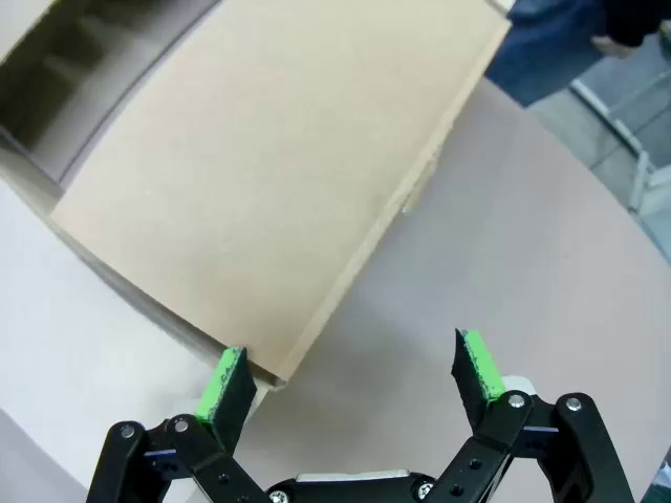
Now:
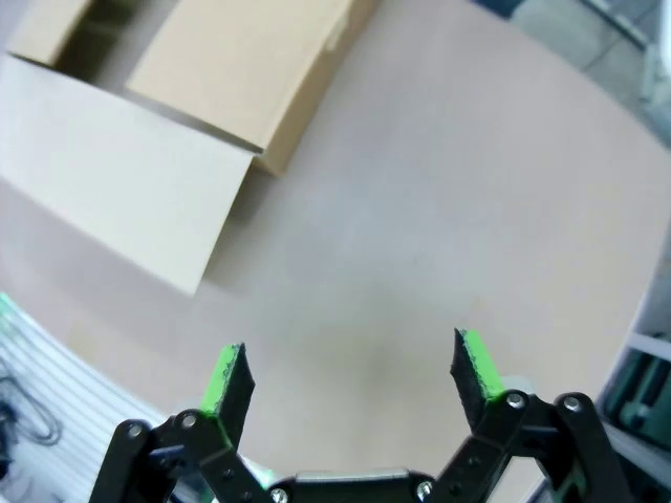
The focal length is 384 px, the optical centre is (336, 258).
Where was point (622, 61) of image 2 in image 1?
[616, 169]
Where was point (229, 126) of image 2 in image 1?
[223, 344]
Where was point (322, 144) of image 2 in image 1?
[342, 319]
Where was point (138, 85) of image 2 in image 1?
[67, 223]
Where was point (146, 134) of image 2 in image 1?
[78, 309]
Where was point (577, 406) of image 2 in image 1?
on the gripper
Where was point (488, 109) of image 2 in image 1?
[552, 284]
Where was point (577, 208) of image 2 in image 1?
[617, 397]
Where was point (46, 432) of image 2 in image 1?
out of view
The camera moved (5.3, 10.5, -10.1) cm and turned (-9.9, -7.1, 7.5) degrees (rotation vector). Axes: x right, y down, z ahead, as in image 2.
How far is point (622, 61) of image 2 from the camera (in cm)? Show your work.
Match in image 1: (616, 169)
Lens distortion: too large to triangulate
Depth by eye ≈ 120.4 cm
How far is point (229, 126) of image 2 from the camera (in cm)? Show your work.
Match in image 1: (223, 344)
Lens distortion: too large to triangulate
Depth by eye ≈ 25.0 cm
